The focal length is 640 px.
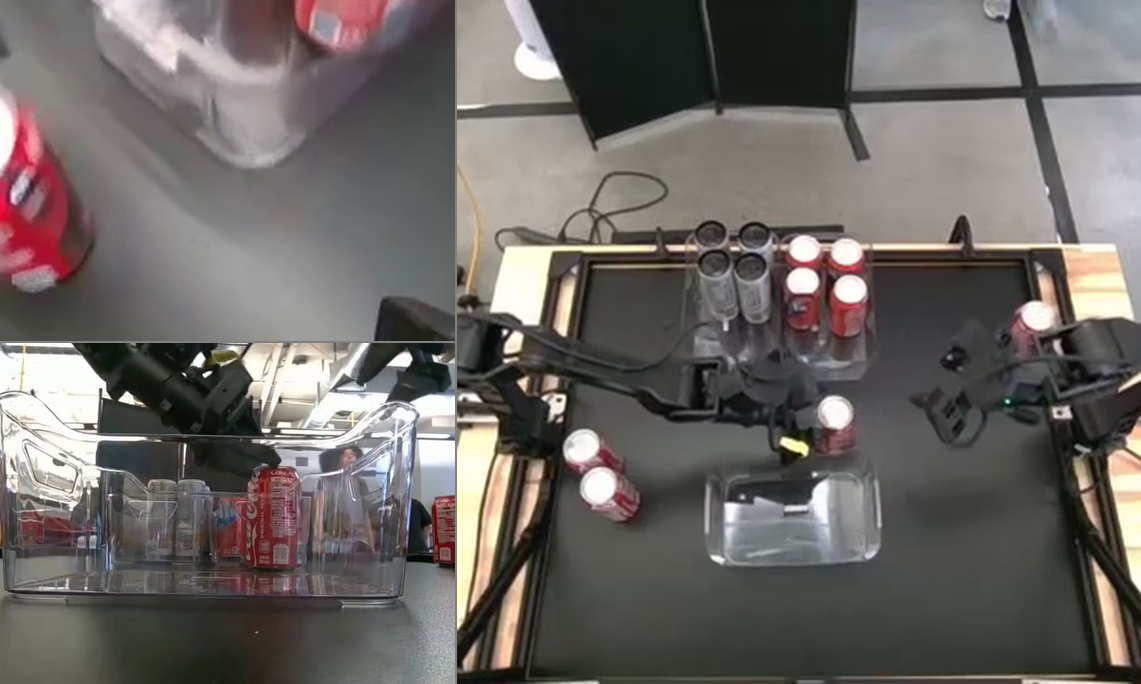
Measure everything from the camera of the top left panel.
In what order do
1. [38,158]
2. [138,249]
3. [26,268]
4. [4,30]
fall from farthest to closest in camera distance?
[4,30] → [138,249] → [26,268] → [38,158]

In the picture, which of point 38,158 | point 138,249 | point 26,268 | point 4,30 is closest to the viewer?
point 38,158

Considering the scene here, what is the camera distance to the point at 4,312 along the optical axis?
0.326m

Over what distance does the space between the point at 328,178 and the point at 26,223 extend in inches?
6.53

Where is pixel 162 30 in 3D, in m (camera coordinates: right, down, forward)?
(-0.041, -0.084, 0.393)

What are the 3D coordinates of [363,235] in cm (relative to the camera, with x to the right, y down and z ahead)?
(6.6, 3.4, 34.1)

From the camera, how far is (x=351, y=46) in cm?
36.0

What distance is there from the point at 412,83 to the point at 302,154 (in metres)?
0.072

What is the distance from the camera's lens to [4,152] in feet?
0.749

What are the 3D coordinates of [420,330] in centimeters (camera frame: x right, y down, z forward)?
(2.8, 2.4, 9.9)

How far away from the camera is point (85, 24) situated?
0.400 m

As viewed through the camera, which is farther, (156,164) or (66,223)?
(156,164)

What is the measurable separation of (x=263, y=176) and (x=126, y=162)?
7.5cm

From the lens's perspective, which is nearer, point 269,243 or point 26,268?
point 26,268

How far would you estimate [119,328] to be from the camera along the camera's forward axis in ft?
1.059

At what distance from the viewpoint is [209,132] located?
0.357 meters

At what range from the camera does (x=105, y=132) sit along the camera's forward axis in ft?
1.208

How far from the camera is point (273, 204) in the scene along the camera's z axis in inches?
13.74

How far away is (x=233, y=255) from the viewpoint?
1.109 ft

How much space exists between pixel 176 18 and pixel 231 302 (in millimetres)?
176

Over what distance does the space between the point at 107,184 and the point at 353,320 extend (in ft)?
0.481

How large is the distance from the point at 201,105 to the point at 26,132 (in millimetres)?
124
